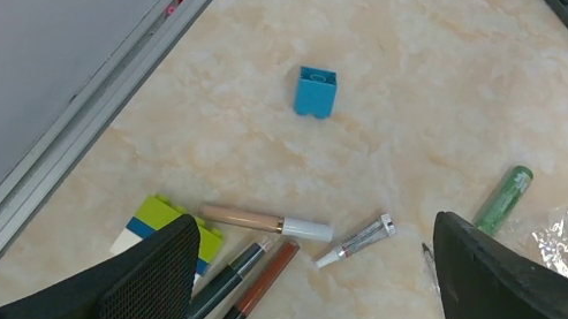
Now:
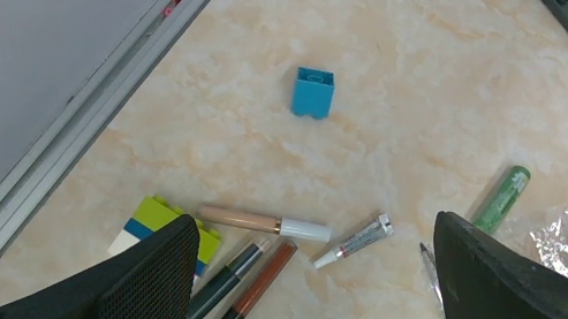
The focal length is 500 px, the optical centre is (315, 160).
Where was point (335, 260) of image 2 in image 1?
[337, 260]
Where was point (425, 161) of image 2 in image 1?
[428, 161]
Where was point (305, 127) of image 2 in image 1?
[308, 126]
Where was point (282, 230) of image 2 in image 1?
[285, 230]
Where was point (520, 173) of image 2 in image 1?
[522, 173]
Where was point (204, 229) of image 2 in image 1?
[206, 228]
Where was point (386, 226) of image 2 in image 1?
[388, 225]
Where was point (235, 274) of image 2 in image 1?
[237, 273]
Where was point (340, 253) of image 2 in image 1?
[342, 253]
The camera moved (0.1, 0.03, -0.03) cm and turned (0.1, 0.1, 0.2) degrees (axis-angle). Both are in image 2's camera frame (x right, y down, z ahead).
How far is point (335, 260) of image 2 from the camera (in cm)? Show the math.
Match in image 1: (337, 260)
Lens distortion: small
With the camera's turn undone = (337, 260) rotated by (-0.1, -0.1, -0.2) degrees = (336, 261)
Shift in x = 336 − 335 = 1 px, too small to triangulate
Depth by eye ≈ 39.7 cm
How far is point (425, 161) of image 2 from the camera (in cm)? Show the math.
Match in image 1: (428, 161)
Lens distortion: small
With the camera's turn undone = (428, 161) rotated by (-0.1, -0.1, -0.2) degrees = (427, 161)
Shift in x = 427 − 425 = 2 px, too small to triangulate
Depth by eye ≈ 42.9 cm
